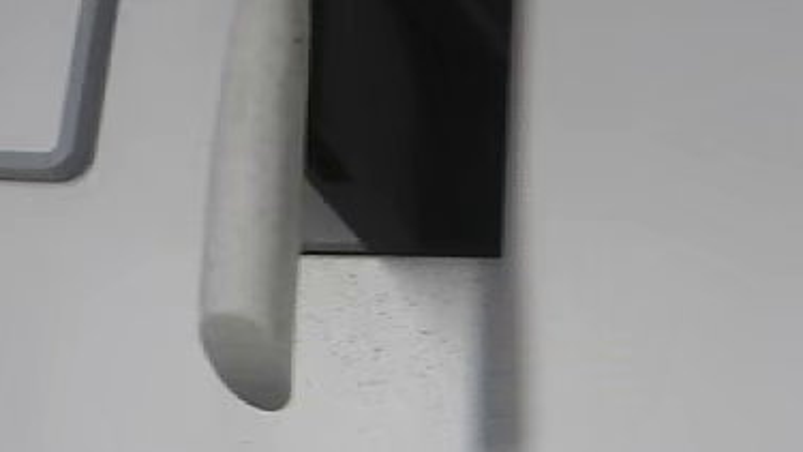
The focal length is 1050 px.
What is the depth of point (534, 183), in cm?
38.3
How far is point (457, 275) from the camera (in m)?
0.380
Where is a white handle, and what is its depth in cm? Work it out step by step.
Location: (249, 279)
Edges: (216, 148), (303, 153)
Size in pixels = √((303 - 216)² + (153 - 148)²) = 87 px
Real size ≈ 2.0 cm
Distance = focal length · real size / size in pixels = 1050 · 2.0 / 87 = 24.1 cm
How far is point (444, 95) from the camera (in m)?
0.388
